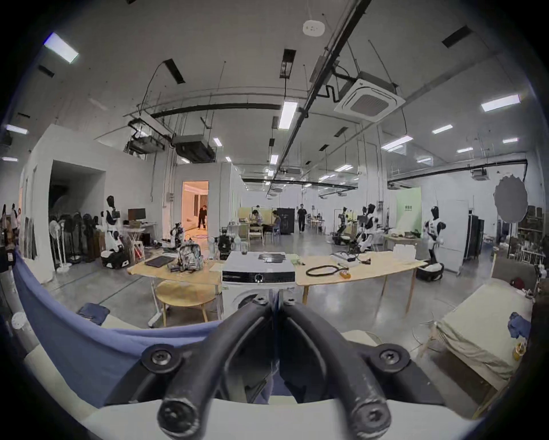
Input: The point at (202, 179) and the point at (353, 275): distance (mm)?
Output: roughly 6004mm
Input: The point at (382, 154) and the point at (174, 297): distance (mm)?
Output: roughly 7783mm
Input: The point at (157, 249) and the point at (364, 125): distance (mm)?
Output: roughly 8822mm
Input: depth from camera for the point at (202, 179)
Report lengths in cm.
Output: roughly 574.9cm
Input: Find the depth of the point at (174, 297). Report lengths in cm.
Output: roughly 131.6cm
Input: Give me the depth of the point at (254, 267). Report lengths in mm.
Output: roughly 1276mm
